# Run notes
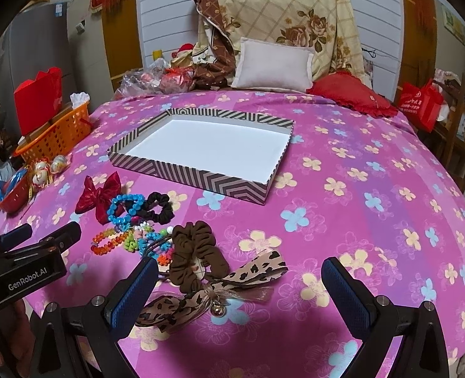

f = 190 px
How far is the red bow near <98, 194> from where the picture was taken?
About 25.9 cm from the camera.

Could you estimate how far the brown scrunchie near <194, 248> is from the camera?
About 18.1 cm.

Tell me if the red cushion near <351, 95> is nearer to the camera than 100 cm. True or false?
True.

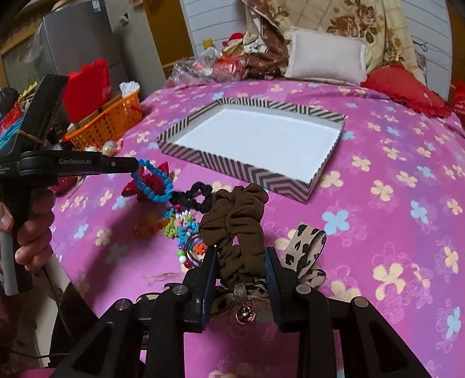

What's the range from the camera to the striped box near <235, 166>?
27.3 cm, roughly.

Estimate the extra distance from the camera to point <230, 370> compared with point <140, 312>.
The gap is 5.3 cm.

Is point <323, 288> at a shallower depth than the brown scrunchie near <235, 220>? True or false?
False.

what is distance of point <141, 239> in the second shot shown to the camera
Looks like 24.6 cm.

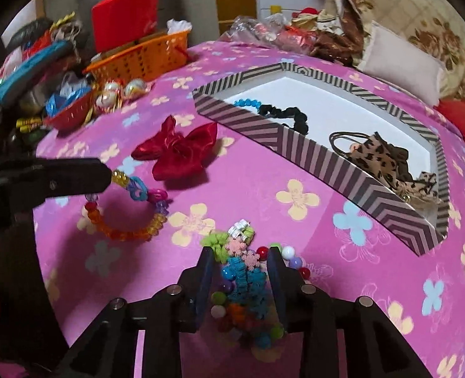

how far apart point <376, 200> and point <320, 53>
I'd say 85.9 cm.

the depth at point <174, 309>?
Roughly 6.2 cm.

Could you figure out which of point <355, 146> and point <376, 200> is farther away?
I think point <355, 146>.

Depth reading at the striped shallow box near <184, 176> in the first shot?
It's roughly 27.5 cm from the lens.

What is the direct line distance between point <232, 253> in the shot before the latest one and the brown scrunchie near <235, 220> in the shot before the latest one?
Just about 2.2 cm.

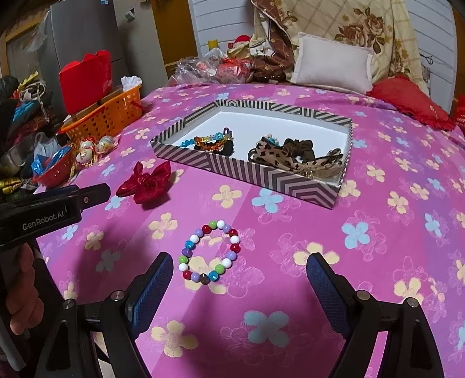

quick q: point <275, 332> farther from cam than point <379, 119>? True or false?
False.

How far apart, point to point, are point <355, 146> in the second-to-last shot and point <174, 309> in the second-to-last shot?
About 21.4 cm, straight-line.

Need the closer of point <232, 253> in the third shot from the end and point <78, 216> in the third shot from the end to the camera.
Point <232, 253> in the third shot from the end, by the look of it.

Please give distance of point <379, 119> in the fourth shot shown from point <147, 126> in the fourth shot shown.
About 66.9 cm.

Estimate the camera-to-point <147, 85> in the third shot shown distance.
The depth is 36.8 cm.

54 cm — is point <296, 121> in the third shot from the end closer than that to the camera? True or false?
True.

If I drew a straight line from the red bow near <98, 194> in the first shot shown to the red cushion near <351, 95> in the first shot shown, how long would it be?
About 88.1 cm apart.

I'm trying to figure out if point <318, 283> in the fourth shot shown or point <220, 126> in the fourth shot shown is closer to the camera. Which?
Point <318, 283> in the fourth shot shown sits closer.

